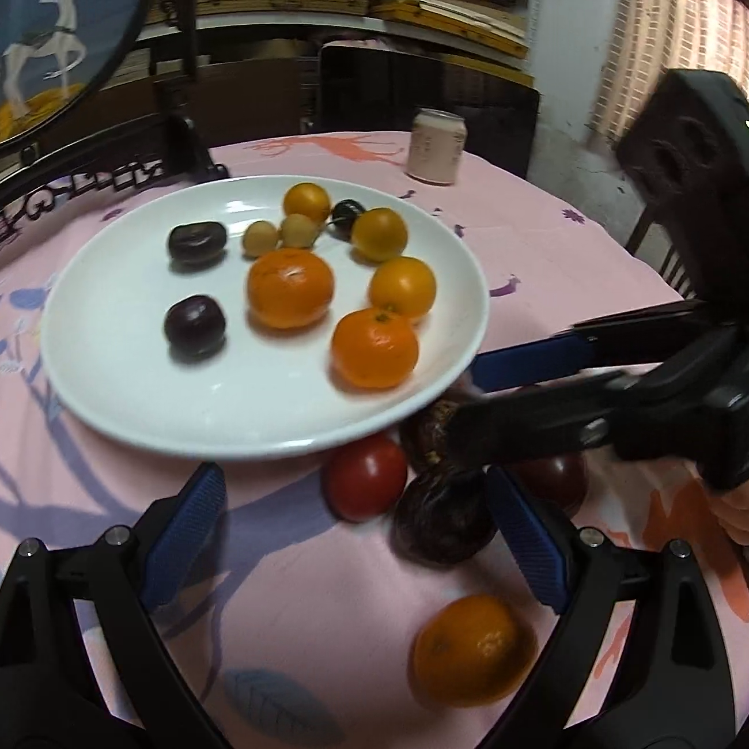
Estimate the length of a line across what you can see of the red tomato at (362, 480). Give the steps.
Real span ≈ 3.2 cm
Edge pixels: (323, 495), (407, 464)
Apparent span = √((407 − 323)² + (495 − 464)²) = 90 px
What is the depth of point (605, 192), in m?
1.06
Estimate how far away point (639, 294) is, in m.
0.27
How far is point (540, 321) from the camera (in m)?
0.22
